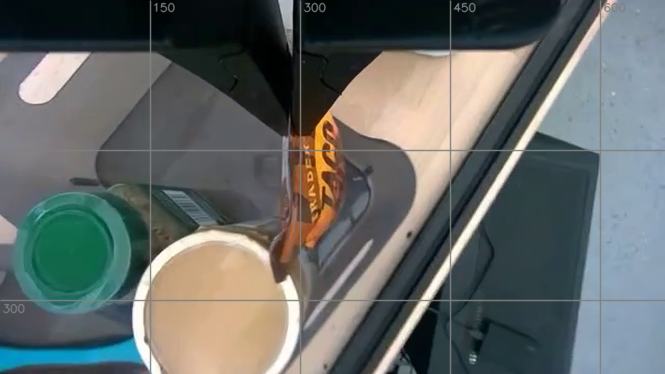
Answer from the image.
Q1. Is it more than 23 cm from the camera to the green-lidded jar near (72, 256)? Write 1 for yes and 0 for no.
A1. 0

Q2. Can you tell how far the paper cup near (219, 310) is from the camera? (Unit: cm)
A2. 11.2 cm.

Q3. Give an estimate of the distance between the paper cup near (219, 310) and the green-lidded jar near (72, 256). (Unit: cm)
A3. 5.7 cm.

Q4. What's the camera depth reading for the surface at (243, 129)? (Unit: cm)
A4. 23.4 cm.

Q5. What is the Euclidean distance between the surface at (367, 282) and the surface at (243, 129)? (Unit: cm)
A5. 13.3 cm.

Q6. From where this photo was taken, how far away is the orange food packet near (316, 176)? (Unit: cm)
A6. 12.8 cm.

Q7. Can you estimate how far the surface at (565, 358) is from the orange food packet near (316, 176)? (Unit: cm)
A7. 64.3 cm.

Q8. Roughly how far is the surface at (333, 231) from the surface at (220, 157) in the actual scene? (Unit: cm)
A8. 9.2 cm.

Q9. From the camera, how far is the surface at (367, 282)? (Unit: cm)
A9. 22.0 cm.

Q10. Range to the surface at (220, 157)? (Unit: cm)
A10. 23.2 cm.

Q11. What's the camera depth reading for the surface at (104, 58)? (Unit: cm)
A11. 24.1 cm.

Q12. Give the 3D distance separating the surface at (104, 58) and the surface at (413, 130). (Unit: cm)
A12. 22.7 cm.

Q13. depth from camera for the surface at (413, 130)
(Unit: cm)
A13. 23.1 cm.

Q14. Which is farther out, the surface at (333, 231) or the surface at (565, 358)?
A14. The surface at (565, 358).

